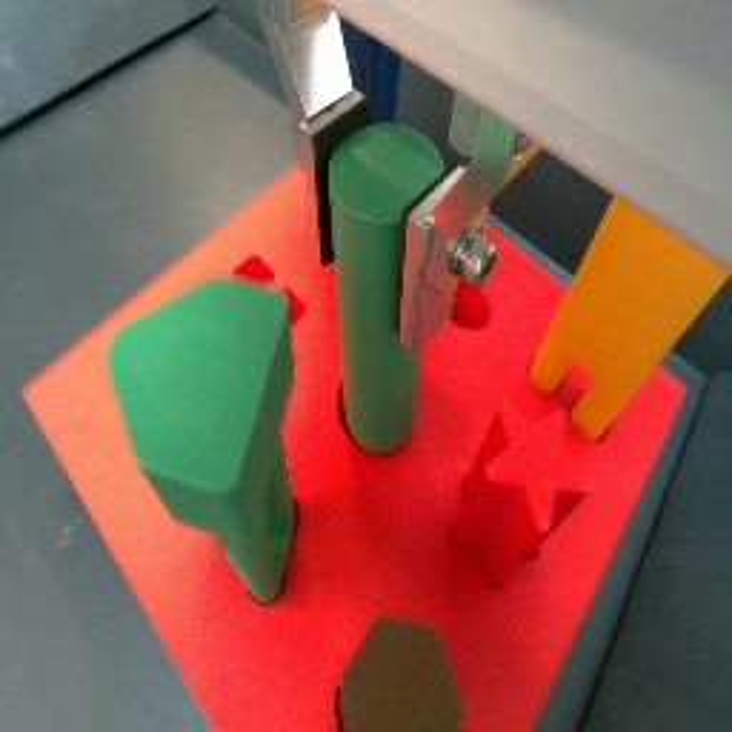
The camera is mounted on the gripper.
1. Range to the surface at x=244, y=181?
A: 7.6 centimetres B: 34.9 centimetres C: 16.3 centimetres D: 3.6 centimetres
B
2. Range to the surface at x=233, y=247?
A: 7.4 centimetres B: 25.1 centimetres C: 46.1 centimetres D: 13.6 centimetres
B
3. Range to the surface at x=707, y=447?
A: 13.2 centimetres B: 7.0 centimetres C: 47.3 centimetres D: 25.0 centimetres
D
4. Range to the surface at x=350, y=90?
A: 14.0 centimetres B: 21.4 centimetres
A
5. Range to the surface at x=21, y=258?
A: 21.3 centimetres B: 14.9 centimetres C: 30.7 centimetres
C
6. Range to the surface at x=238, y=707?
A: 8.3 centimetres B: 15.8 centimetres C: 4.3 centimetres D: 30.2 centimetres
B
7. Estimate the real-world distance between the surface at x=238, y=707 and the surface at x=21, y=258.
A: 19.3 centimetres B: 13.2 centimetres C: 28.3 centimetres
C
